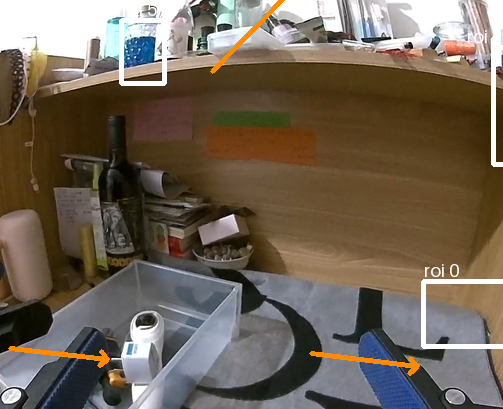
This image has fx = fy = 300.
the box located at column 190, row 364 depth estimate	10.0 inches
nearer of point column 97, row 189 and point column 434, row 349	point column 434, row 349
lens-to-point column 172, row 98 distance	22.9 inches
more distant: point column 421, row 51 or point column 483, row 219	point column 483, row 219
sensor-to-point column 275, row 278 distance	20.4 inches
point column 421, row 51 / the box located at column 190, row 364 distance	15.5 inches
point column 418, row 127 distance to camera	17.7 inches
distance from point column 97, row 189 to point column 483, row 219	26.9 inches
